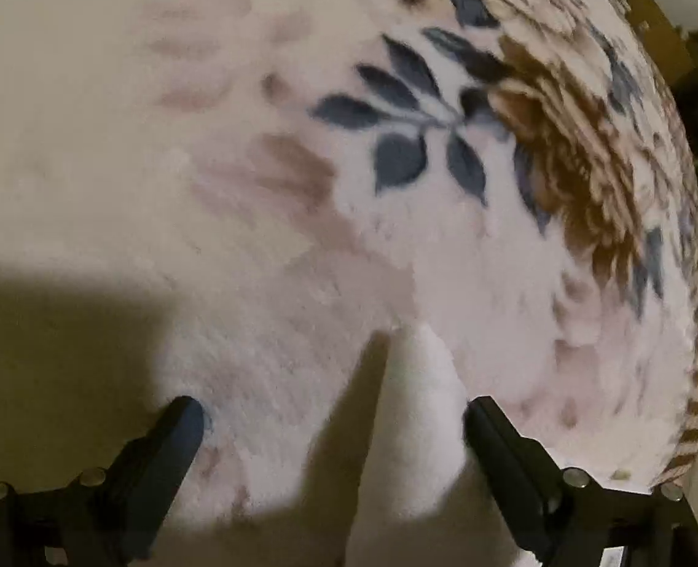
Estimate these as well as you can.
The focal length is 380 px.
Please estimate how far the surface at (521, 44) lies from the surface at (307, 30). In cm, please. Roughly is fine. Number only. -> 13
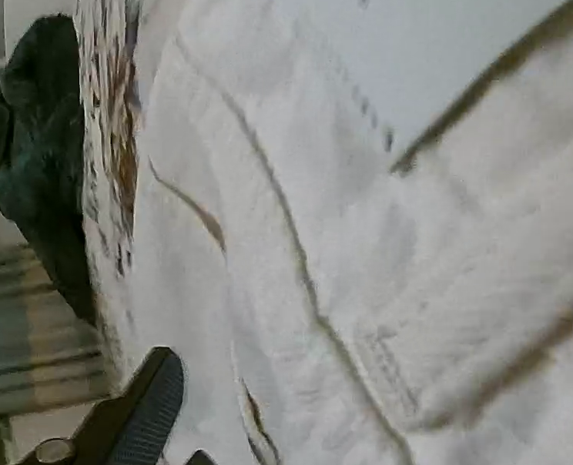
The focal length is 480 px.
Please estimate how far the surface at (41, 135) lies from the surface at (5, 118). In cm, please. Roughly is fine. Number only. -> 31
